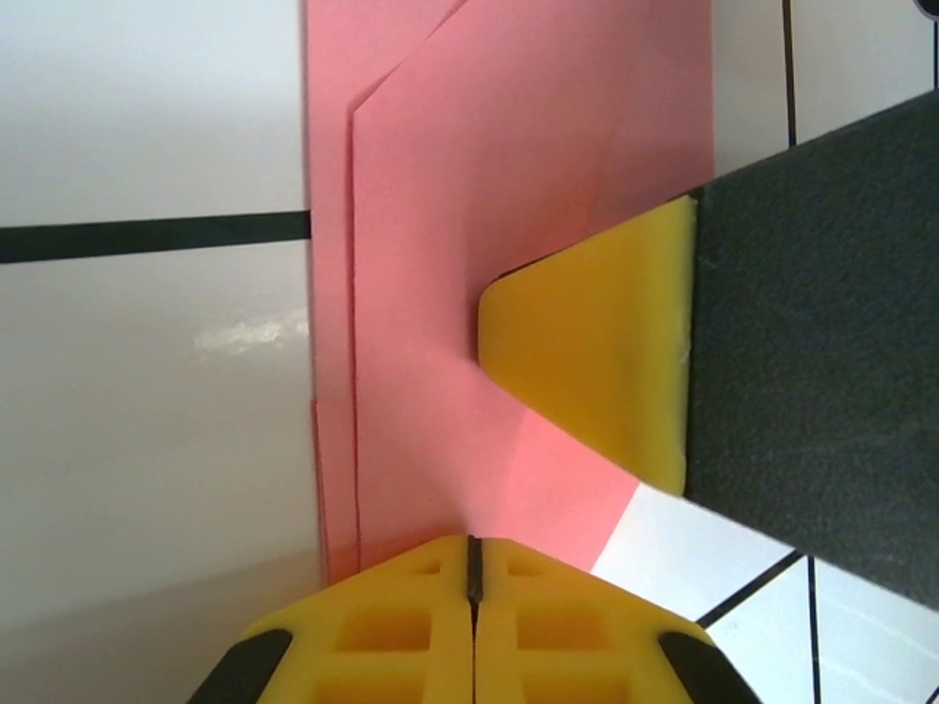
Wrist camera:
Operator: How far ahead, along the approach direction, is the thin pink-red paper sheet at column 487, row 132 from the gripper fingers?
Robot: around 36 mm
Operator: In which direction and by how much should the end effector translate sideways to align with the thin pink-red paper sheet?
Robot: 2 mm to the right
Operator: Homework: in the wrist camera image, how far above or below the gripper axis is the thin pink-red paper sheet?
Robot: 62 mm up
